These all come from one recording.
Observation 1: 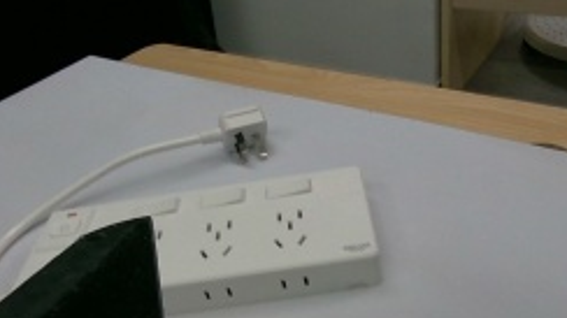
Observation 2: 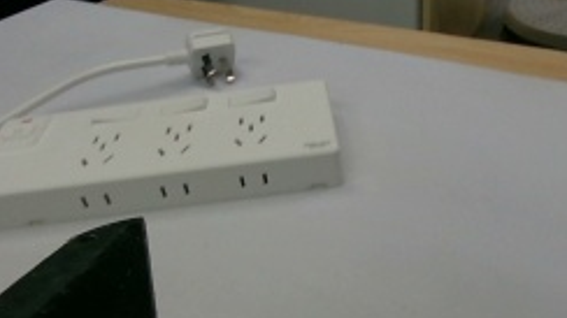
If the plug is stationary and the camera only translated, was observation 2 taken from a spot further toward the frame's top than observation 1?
no

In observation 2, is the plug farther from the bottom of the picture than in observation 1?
yes

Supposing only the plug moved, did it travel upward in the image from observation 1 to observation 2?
yes

